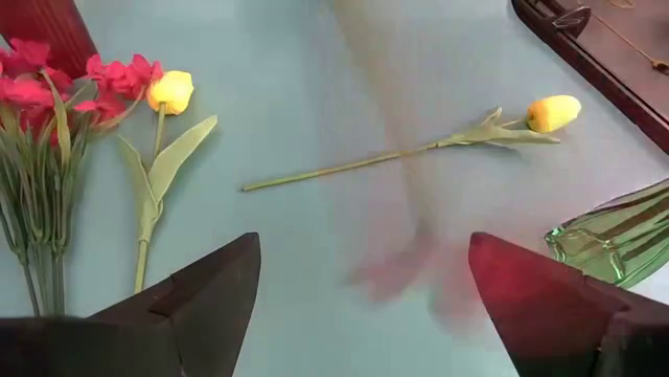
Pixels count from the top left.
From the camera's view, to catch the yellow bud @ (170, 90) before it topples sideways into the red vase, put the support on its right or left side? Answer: Left.
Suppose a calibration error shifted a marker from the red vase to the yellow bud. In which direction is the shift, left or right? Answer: Right.
